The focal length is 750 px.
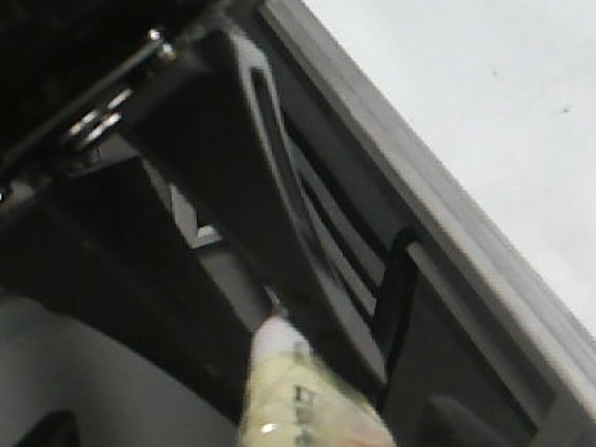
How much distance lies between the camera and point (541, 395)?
0.392 meters

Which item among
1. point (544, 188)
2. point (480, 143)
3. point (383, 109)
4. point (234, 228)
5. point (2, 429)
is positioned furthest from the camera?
point (2, 429)

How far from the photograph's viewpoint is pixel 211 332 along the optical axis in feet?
0.468

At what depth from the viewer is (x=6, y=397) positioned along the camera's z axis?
124.5cm

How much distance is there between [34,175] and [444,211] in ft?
0.811

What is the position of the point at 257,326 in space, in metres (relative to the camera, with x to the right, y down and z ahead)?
(-0.008, 0.021, 0.151)

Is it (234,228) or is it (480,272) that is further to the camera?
(480,272)

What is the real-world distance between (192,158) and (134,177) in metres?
0.022

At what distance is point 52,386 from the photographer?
125.6 centimetres

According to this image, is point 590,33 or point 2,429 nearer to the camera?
point 590,33

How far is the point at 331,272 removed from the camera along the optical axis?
0.148 metres

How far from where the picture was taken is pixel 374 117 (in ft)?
1.276

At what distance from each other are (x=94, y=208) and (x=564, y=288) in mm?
226

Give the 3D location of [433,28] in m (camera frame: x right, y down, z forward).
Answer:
(0.067, -0.097, 0.385)

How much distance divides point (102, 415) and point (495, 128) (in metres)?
1.035

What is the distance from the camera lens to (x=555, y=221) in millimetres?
316

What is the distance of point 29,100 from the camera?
0.415 ft

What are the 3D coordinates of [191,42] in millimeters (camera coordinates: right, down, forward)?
(-18, -30, 126)

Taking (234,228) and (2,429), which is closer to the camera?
(234,228)

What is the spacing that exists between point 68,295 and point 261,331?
37 mm

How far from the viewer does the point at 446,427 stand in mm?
103

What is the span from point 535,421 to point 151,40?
348mm

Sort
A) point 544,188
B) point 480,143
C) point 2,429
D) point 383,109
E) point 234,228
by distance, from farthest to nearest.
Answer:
point 2,429
point 383,109
point 480,143
point 544,188
point 234,228
